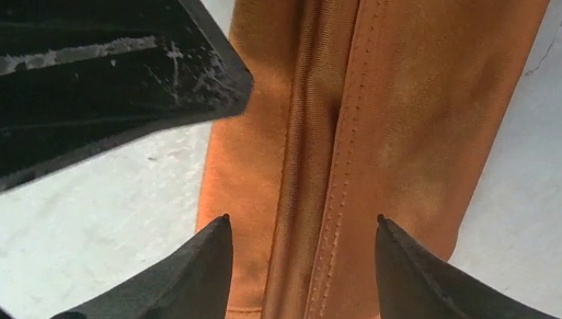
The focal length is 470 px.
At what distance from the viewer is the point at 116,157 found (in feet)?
0.610

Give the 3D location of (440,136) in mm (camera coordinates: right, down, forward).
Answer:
(53, -8, 153)

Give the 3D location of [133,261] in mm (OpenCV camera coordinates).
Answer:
(-63, 44, 204)

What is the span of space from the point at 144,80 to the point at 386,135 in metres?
0.079

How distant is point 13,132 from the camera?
0.303 ft

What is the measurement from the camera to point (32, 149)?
0.094 metres

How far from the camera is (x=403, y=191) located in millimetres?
160

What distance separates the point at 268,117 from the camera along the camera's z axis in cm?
16.4

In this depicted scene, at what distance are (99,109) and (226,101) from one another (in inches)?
1.33

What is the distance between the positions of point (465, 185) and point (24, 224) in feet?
0.582

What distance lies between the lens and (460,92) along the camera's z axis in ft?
0.481

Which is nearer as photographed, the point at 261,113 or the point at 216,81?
the point at 216,81

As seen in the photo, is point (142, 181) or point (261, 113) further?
point (142, 181)

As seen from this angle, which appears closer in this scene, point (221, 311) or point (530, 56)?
point (221, 311)

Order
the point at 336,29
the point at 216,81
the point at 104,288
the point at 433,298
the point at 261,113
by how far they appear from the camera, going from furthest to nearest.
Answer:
the point at 104,288
the point at 261,113
the point at 336,29
the point at 216,81
the point at 433,298

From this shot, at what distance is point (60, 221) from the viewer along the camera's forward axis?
0.656 feet

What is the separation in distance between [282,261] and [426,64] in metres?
0.086

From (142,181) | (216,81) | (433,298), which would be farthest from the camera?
(142,181)

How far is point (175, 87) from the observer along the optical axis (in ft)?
0.376

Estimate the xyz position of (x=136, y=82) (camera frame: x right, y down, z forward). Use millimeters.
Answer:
(-32, -17, 107)

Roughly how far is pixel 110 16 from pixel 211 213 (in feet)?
0.319

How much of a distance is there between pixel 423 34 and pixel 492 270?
10.6cm

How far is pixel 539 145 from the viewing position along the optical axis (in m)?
0.166
